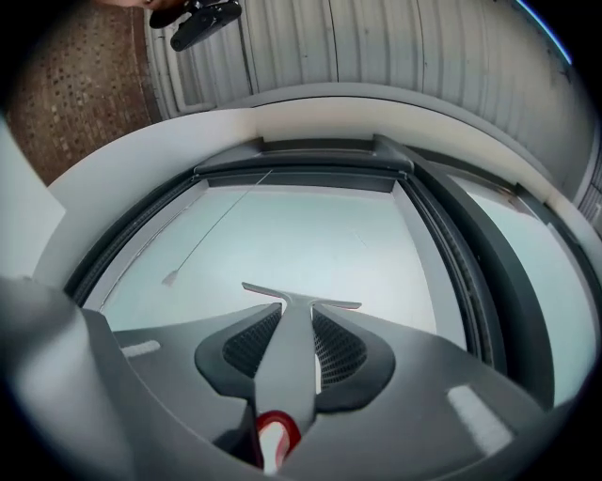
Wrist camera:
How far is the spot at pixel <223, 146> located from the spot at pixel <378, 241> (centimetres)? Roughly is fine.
96cm

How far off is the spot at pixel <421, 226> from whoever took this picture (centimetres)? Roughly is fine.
24cm

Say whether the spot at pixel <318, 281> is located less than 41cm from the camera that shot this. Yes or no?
yes

